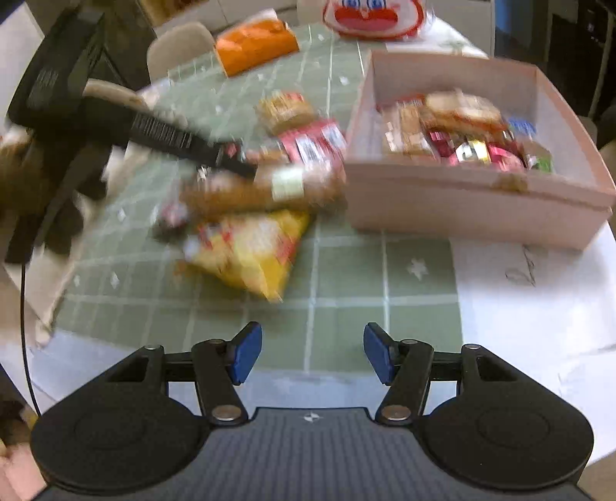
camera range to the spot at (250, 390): 17.4 cm
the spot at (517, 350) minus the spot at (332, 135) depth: -12.4 cm
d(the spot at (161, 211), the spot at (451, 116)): 31.3 cm
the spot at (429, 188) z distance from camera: 16.0 cm
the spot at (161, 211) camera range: 29.4 cm
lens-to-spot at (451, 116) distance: 20.4 cm
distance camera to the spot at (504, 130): 19.2 cm
